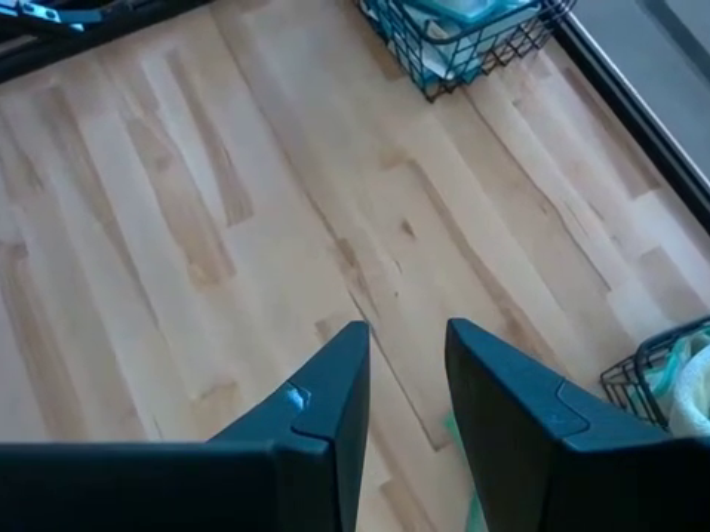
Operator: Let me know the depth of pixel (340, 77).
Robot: Close to 548 mm.
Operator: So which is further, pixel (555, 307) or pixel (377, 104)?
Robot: Pixel (377, 104) is further.
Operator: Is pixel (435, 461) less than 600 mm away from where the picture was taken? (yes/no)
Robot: yes
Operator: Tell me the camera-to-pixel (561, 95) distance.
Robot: Roughly 537 mm from the viewpoint.
